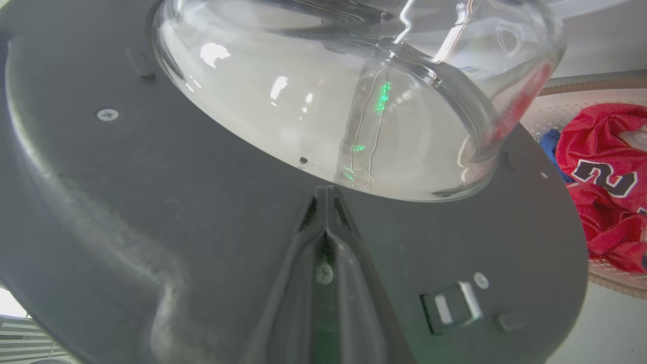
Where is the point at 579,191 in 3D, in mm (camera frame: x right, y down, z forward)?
(360, 18, 333)

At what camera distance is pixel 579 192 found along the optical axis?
0.333m

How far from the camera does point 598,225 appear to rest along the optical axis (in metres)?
0.314

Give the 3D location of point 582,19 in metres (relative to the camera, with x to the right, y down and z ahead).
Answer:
(0.311, -0.188, 0.276)

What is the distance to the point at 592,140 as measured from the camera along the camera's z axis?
13.43 inches

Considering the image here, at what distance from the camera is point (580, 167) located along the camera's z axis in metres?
0.345

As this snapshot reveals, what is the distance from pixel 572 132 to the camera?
0.364 meters

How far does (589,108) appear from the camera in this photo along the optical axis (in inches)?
13.77

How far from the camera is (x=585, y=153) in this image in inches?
13.53

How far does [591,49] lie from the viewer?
325mm

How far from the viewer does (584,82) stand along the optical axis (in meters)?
0.315

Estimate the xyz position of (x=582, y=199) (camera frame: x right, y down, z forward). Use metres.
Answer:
(0.366, 0.030, 0.333)

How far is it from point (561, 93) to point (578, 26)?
0.320 ft
